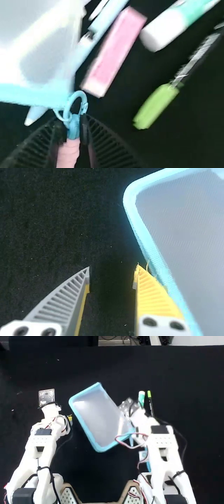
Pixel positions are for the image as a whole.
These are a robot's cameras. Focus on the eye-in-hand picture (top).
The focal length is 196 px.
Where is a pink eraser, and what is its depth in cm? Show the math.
Position in the image: (113, 51)
Endpoints: (102, 45), (125, 58)
Size in pixels = sqrt((125 - 102)^2 + (58 - 45)^2) = 26 px
Actual size: about 1.9 cm
Depth = focal length * actual size / size in pixels = 196 * 1.9 / 26 = 14.3 cm
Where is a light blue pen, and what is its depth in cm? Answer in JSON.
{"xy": [111, 12], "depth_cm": 14.2}
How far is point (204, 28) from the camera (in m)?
0.168
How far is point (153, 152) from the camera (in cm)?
18.2
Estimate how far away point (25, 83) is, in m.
0.146
